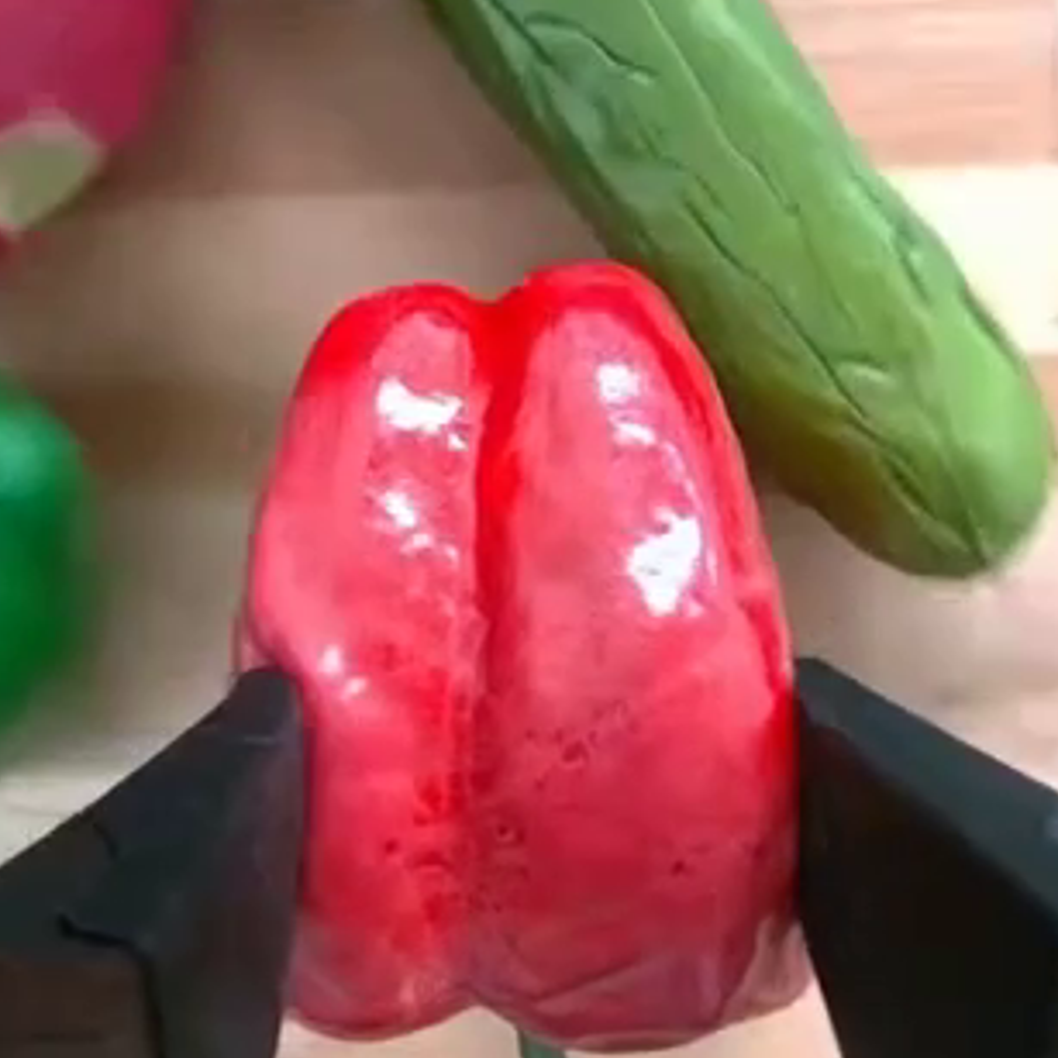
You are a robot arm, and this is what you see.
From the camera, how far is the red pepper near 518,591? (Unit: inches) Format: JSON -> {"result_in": 3.8}
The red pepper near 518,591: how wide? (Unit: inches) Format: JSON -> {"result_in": 1.7}
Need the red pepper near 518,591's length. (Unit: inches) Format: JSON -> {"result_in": 2.8}
